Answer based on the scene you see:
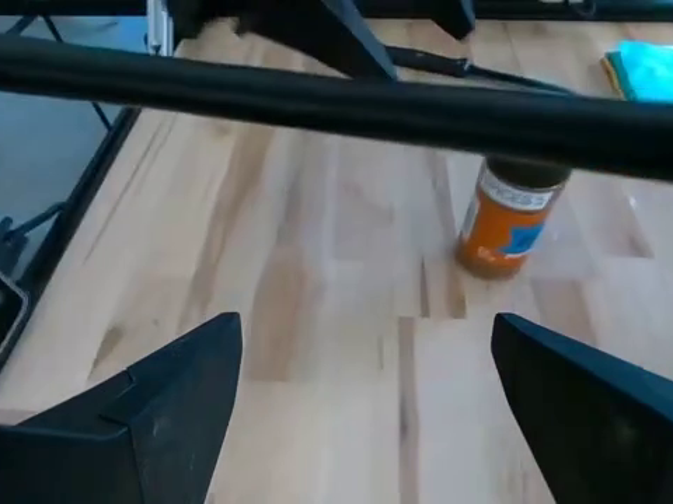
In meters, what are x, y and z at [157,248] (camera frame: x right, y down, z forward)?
(-0.127, -0.002, 0.319)

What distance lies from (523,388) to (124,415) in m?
0.074

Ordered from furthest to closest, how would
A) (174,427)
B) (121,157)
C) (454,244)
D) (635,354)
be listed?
(121,157), (454,244), (635,354), (174,427)

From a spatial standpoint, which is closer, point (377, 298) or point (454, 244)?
point (377, 298)

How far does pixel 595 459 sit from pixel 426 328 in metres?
0.207

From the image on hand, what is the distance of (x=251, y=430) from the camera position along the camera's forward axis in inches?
9.47

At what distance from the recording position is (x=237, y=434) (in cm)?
23.9

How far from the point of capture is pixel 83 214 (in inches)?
13.39

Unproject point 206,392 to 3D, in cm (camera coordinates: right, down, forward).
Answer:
(-2.4, 2.6, 8.3)

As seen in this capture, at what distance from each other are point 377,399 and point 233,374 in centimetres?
16.9

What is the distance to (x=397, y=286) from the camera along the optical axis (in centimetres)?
29.7

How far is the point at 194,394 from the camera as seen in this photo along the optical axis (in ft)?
0.253

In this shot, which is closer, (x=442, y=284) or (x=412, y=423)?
(x=412, y=423)

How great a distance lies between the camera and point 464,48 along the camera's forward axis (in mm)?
483

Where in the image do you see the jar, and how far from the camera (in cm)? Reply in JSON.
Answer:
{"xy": [508, 210], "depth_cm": 25.0}

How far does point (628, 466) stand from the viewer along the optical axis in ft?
0.215

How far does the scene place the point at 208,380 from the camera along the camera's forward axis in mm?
83

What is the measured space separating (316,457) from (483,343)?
117 millimetres
